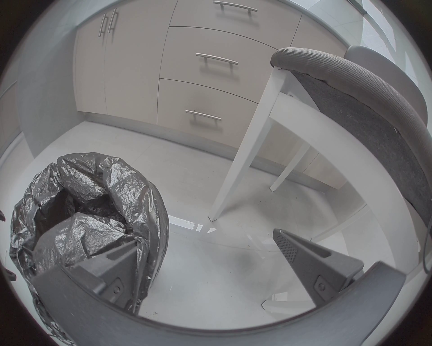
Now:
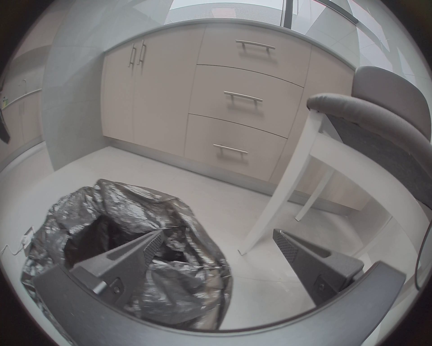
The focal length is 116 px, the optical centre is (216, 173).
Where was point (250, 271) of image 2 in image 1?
[219, 237]
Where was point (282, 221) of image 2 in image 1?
[256, 190]
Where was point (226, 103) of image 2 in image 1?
[199, 66]
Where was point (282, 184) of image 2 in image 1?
[241, 150]
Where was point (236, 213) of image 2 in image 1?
[208, 181]
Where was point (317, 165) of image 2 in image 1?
[295, 137]
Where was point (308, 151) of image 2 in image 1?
[268, 114]
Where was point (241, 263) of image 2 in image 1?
[209, 229]
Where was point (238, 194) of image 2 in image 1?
[213, 162]
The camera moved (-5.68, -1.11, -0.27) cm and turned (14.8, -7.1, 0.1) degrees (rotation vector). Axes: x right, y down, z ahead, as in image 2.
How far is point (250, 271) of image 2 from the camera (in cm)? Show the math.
In image 1: (219, 237)
Lens distortion: too large to triangulate
Estimated depth: about 28.0 cm
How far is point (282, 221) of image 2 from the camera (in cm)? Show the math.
In image 1: (256, 190)
Lens distortion: too large to triangulate
Estimated depth: about 48.3 cm
